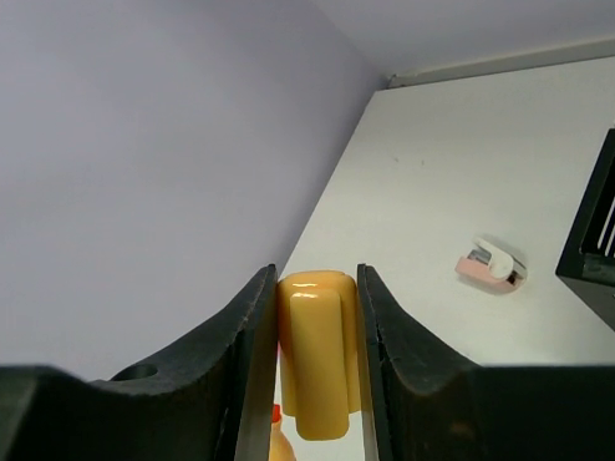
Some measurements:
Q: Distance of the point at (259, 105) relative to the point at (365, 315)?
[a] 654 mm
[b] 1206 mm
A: [a] 654 mm
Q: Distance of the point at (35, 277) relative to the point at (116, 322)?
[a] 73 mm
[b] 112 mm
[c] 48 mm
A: [b] 112 mm
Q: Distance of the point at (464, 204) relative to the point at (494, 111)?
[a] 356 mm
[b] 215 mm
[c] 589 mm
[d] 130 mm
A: [d] 130 mm
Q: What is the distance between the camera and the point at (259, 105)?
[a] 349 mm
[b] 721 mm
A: [b] 721 mm
